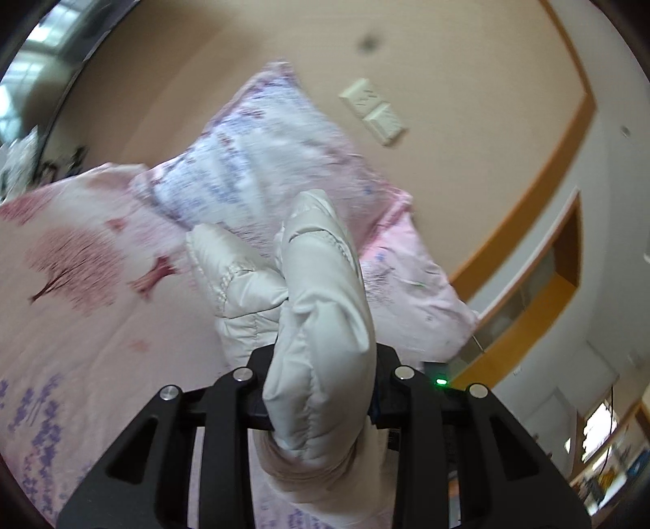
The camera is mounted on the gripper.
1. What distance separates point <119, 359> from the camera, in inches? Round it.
about 6in
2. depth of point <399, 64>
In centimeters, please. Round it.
about 48cm
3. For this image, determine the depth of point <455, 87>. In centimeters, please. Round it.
about 53cm
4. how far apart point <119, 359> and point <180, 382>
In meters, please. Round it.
about 0.07m
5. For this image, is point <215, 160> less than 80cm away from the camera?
yes
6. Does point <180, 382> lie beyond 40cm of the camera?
no
